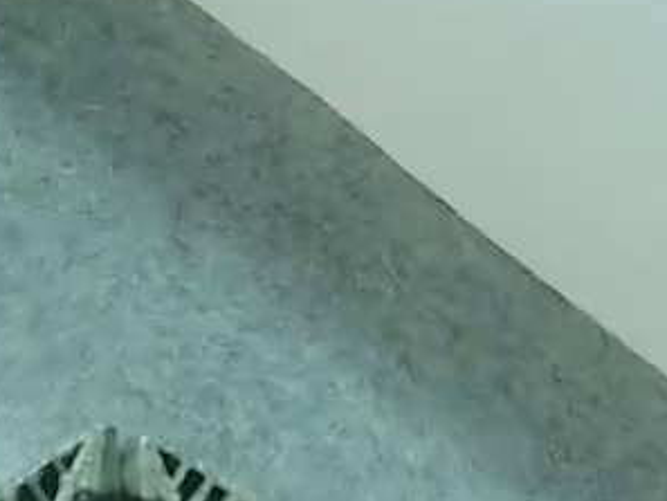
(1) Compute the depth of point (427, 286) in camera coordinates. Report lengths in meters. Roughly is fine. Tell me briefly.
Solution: By my estimate, point (427, 286) is 0.44 m from the camera.
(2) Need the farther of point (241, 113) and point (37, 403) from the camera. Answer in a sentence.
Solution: Between point (241, 113) and point (37, 403), the object deeper in the scene is point (241, 113).
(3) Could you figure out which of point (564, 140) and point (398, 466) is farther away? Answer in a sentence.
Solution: Between point (564, 140) and point (398, 466), the object deeper in the scene is point (564, 140).
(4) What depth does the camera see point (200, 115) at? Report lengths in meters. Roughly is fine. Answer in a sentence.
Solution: The estimated depth of point (200, 115) from the camera is 0.43 m.
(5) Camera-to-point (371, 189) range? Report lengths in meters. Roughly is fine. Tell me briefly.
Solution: The range from the camera to point (371, 189) is 0.45 m.
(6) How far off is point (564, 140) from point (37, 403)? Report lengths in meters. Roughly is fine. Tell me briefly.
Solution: distance from point (37, 403) to point (564, 140) is roughly 0.24 m
